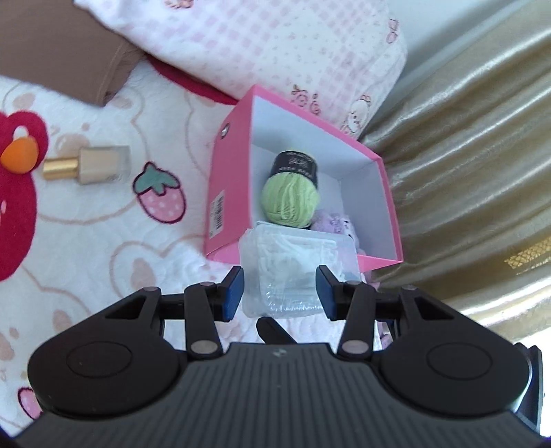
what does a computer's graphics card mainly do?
it handles drawing the images that show up on the screen.
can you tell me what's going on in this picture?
a black gripper holds a clear object by an open pink box on patterned bedding, with a few other small things lying around and shiny draped fabric on the right.
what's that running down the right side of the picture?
shiny beige draped fabric
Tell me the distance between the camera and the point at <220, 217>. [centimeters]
27.7cm
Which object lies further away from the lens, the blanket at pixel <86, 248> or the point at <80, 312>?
The blanket at pixel <86, 248>
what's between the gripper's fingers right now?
a clear, see-through blocky object
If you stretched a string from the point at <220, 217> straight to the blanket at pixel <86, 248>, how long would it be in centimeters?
15.4cm
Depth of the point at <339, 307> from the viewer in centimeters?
10.2cm
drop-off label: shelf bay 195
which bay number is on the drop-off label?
the label says bay 195.
